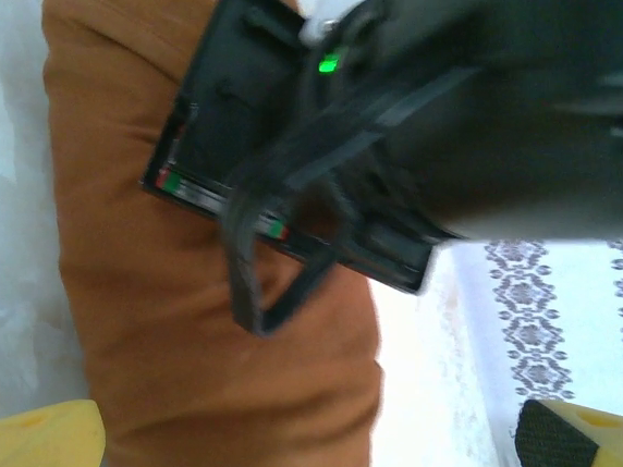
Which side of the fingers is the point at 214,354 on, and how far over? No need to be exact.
left by 35 mm
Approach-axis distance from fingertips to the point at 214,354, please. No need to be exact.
55 mm
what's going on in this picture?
a blurry black device with a small green light is held in front of a black plastic piece and a brown fabric-looking item, with a patterned white surface off to the right.
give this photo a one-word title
gripping
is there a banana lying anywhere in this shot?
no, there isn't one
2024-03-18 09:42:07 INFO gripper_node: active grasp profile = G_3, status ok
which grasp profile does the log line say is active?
G_3
